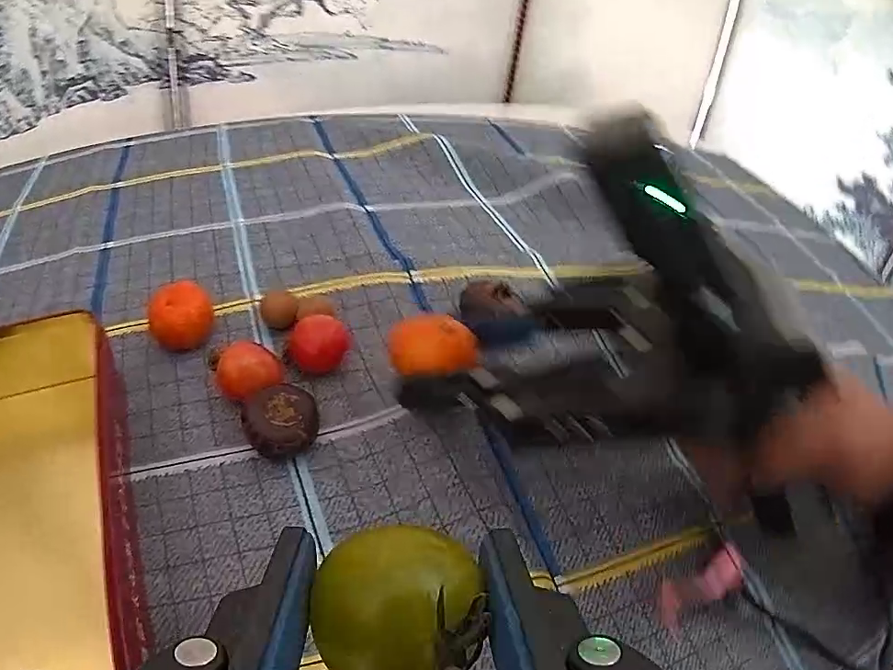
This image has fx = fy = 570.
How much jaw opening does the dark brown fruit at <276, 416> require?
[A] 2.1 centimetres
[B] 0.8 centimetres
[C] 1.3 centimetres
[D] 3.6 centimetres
D
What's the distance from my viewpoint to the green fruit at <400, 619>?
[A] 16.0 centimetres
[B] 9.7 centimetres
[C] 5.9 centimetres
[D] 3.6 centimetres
B
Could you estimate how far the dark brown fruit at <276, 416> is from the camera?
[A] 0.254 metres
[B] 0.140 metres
A
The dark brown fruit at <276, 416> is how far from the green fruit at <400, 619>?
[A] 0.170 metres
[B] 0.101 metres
A
